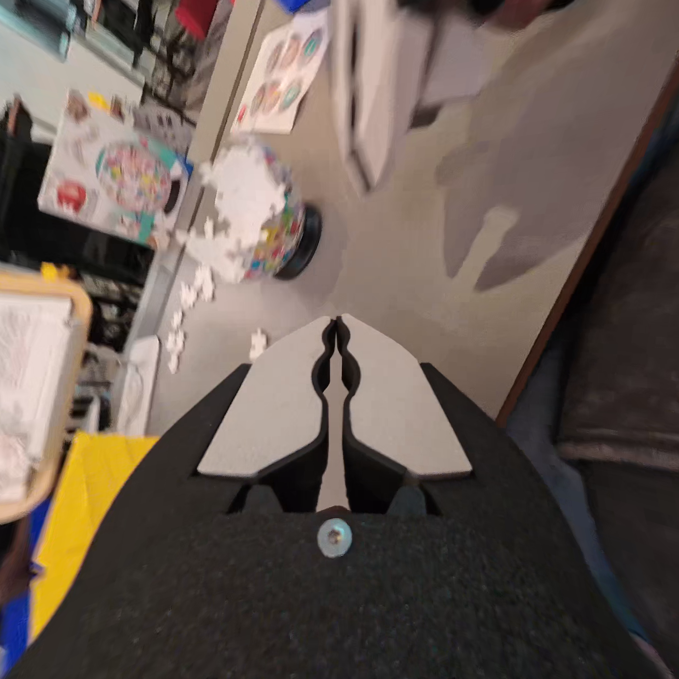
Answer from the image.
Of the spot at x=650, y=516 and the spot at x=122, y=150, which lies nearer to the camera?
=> The spot at x=650, y=516
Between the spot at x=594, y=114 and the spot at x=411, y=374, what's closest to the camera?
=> The spot at x=411, y=374
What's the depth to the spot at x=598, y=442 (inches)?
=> Approx. 5.9 in
